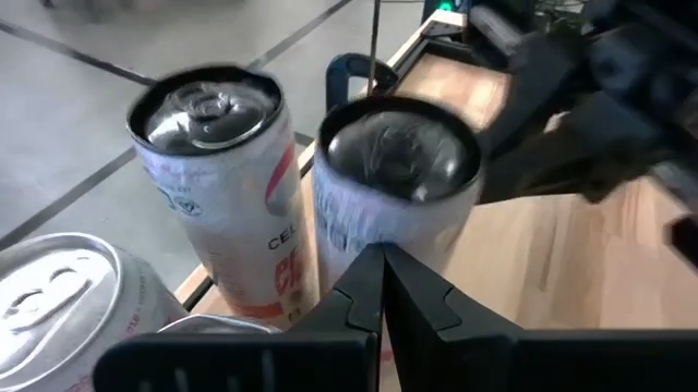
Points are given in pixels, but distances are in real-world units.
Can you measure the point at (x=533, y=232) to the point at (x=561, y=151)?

22.2 cm

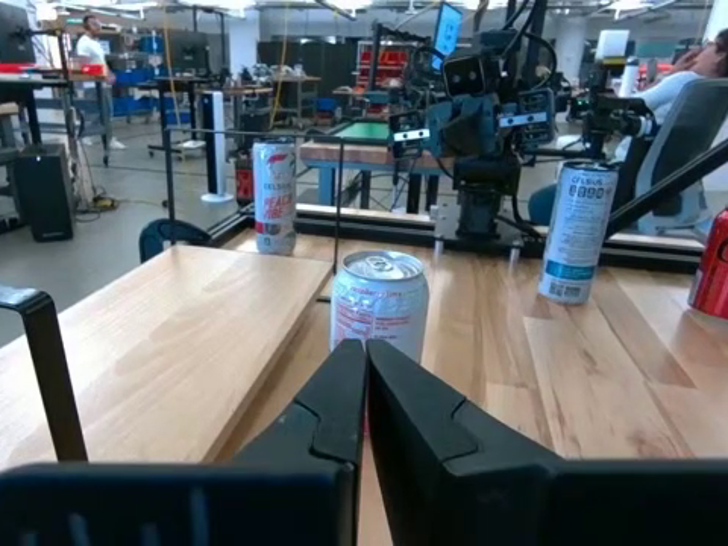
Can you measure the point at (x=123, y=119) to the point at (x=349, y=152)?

468.0 cm

